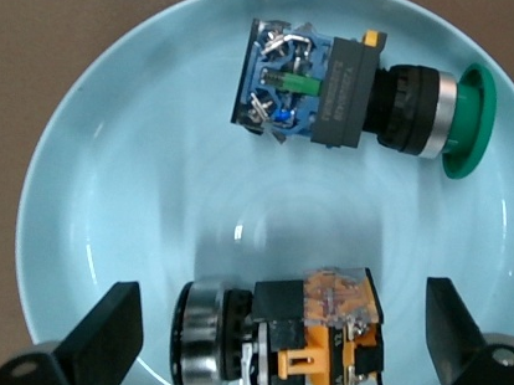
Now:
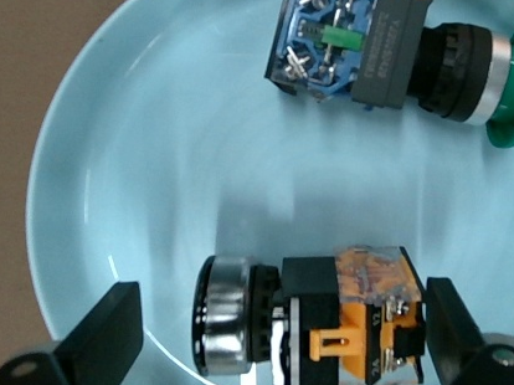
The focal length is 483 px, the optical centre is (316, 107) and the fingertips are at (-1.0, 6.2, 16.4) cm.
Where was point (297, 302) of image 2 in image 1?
[265, 326]
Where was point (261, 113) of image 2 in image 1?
[233, 148]
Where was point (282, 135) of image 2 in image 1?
[253, 168]
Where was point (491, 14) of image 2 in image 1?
[442, 54]
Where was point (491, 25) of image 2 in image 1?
[442, 66]
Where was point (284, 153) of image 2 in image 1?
[256, 185]
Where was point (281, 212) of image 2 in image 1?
[253, 241]
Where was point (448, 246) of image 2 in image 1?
[410, 267]
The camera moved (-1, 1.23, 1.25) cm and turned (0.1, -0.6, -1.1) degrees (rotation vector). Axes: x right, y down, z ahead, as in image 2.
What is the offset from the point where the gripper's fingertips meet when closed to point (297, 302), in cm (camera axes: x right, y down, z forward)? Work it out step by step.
In image 1: (265, 326)
Lens distortion: small
With the camera's turn undone = (265, 326) rotated by (-0.1, 0.6, 1.1) degrees = (266, 326)
Disparity in x = 266 - 297 = -31 px
Pixels from centre = 266 - 316 = -50 px
Depth = (focal length * move right - pixels from centre * move ahead) / disparity = (483 * (-1) - (-50) * 1.25) / (-31) = (-483 - (-62.5)) / (-31) = -420.5 / (-31) = 13.6 cm
Right of the camera = (x - centre x) * depth / focal length = (297 - 316) * 13.6 / 483 = -0.5 cm
Down from the camera = (y - centre y) * depth / focal length = (302 - 107) * 13.6 / 483 = 5.5 cm
Offset = (right, down, depth) - fingertips = (-0.5, 5.5, 13.6) - (-1.0, 6.2, 16.4) = (0.5, -0.7, -2.8) cm
Between the fingers? maybe
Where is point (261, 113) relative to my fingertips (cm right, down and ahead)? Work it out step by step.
In image 1: (233, 148)
Lens distortion: small
With the camera's turn undone = (233, 148) rotated by (-0.1, 0.6, 1.1) degrees = (237, 147)
Disparity in y = 147 - 113 = 34 px
Pixels from centre = 147 - 107 = 40 px
Depth = (focal length * move down - pixels from centre * move ahead) / disparity = (483 * 1.23 - 40 * 1.25) / 34 = (594.09 - 50) / 34 = 544.09 / 34 = 16.0 cm
Right of the camera = (x - centre x) * depth / focal length = (261 - 316) * 16.0 / 483 = -1.8 cm
Down from the camera = (y - centre y) * depth / focal length = (113 - 107) * 16.0 / 483 = 0.2 cm
Offset = (right, down, depth) - fingertips = (-1.8, 0.2, 16.0) - (-1.0, 6.2, 16.4) = (-0.8, -6.0, -0.4) cm
Between the fingers? no
